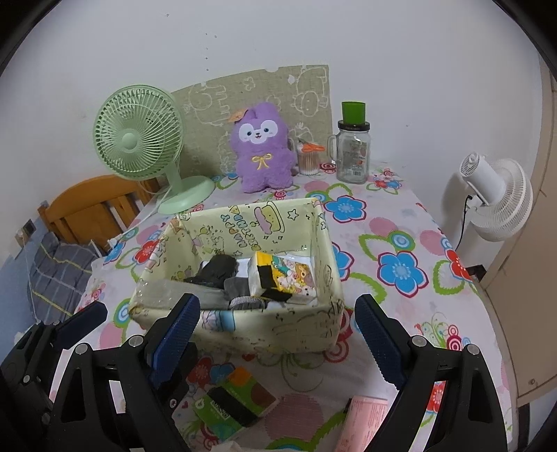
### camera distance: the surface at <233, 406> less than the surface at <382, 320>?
no

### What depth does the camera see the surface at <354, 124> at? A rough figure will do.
38 centimetres

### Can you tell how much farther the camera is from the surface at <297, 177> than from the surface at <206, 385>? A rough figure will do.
33 centimetres

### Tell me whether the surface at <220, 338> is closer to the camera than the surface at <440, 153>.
yes

